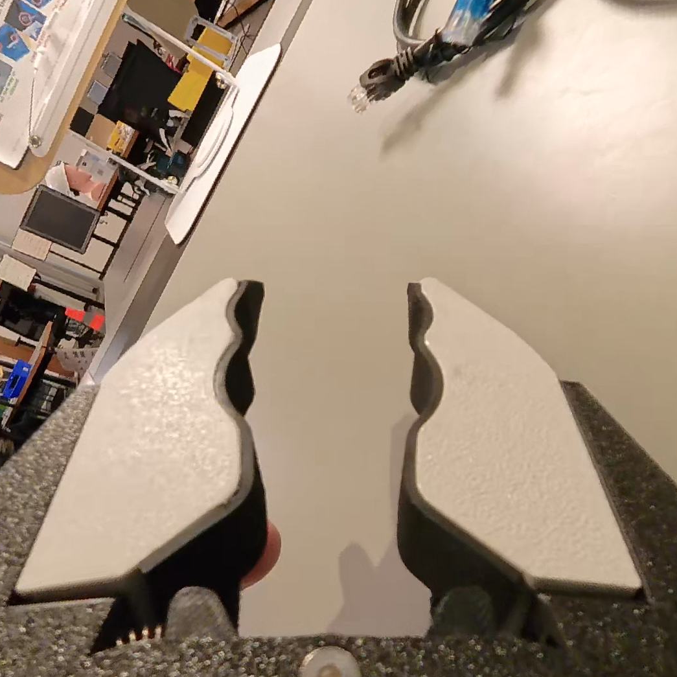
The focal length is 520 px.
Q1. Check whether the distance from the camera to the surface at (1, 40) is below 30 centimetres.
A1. No

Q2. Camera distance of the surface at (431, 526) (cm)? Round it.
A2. Roughly 7 centimetres.

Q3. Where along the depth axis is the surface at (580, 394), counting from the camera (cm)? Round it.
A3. It's 9 centimetres away.

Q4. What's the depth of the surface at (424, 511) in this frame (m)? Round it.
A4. The surface at (424, 511) sits about 0.07 metres away.

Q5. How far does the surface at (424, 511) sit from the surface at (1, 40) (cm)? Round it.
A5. That's roughly 66 centimetres.

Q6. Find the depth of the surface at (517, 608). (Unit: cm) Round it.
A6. The depth is 6 centimetres.

